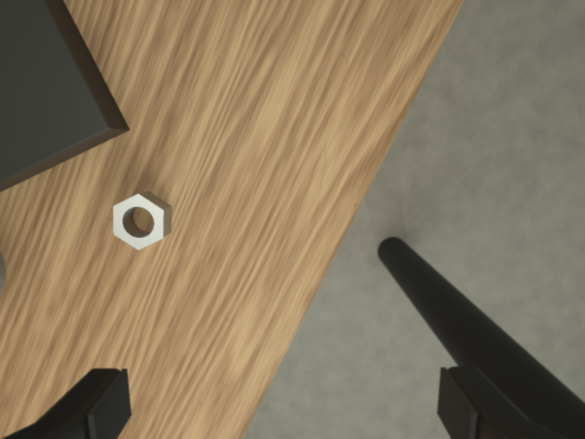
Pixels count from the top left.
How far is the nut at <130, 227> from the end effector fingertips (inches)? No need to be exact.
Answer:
~5 in
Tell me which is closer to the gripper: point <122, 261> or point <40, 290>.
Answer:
point <122, 261>
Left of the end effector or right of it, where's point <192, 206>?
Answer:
left
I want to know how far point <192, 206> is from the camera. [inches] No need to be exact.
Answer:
~8 in
